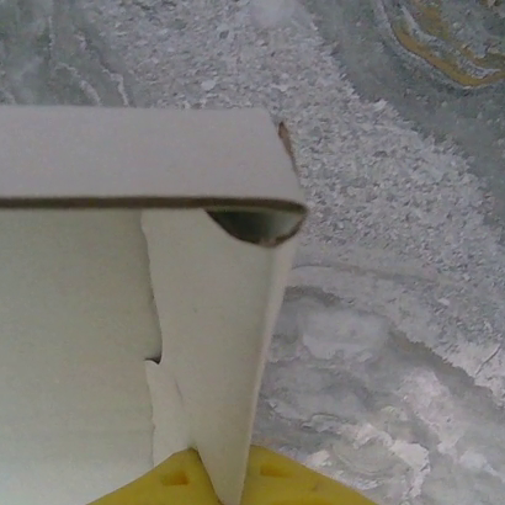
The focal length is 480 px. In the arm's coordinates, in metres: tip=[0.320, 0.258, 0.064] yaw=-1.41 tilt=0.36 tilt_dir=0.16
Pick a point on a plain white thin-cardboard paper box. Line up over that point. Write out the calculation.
Plain white thin-cardboard paper box: pixel (53, 280)
Spot straight below the gripper: (222, 403)
Error right in the image ≈ -0.039 m
Error up in the image ≈ 0.038 m
Image right, in the arm's axes = (cos(yaw), sin(yaw)) = (cos(-1.41), sin(-1.41)) = (0.160, -0.987)
Image up, in the arm's axes = (-sin(yaw), cos(yaw)) = (0.987, 0.160)
Move = error right × image right + error up × image up = -0.039 × (0.160, -0.987) + 0.038 × (0.987, 0.160) = (0.031, 0.045) m
Target = tip + move = (0.320, 0.258) + (0.031, 0.045) = (0.351, 0.303) m
Length of the move = √(0.031² + 0.045²) = 0.055 m
Already lined up (within 0.02 m)? 0.055 ≥ 0.02, so no
